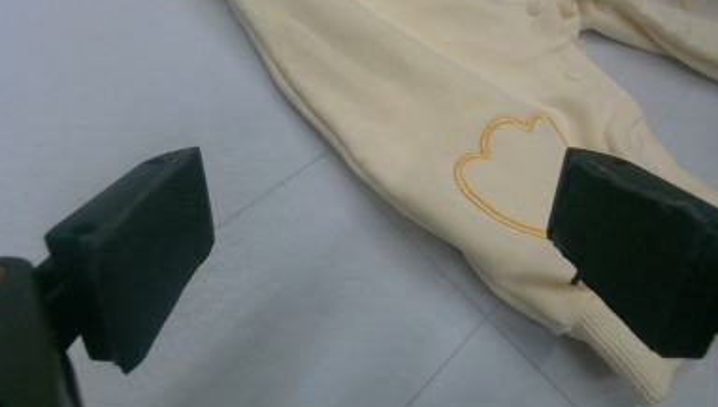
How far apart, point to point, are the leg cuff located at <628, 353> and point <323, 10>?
Straight-line distance, the leg cuff located at <628, 353> to point <323, 10>: 18.4 cm.

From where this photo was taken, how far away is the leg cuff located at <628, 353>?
The image puts the leg cuff located at <628, 353> at a depth of 12.9 cm.

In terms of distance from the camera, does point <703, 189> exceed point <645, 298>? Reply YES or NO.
YES.

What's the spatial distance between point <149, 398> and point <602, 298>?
The 3D distance between point <149, 398> and point <602, 298> comes to 13.0 cm.

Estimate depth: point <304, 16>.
In camera coordinates, point <304, 16> has a depth of 19.5 cm.

